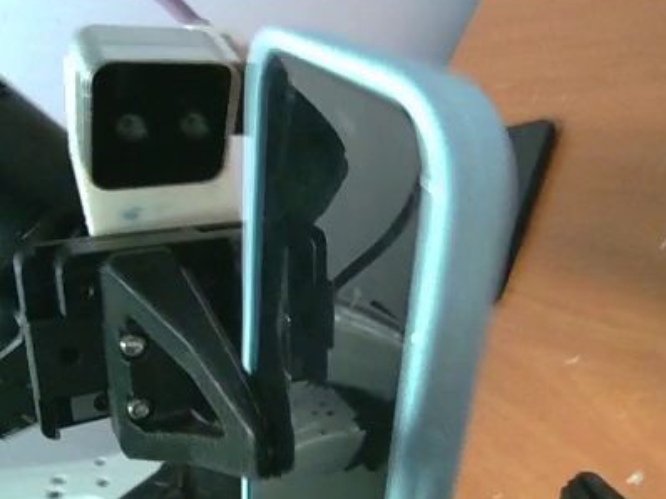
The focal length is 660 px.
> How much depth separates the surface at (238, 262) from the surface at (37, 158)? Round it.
0.05 metres
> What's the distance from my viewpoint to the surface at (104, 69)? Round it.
0.18 metres
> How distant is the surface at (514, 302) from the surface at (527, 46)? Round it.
0.25 metres
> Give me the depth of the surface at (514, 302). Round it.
0.44 metres
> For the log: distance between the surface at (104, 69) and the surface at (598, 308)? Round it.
0.30 metres
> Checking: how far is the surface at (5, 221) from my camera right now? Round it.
0.25 metres
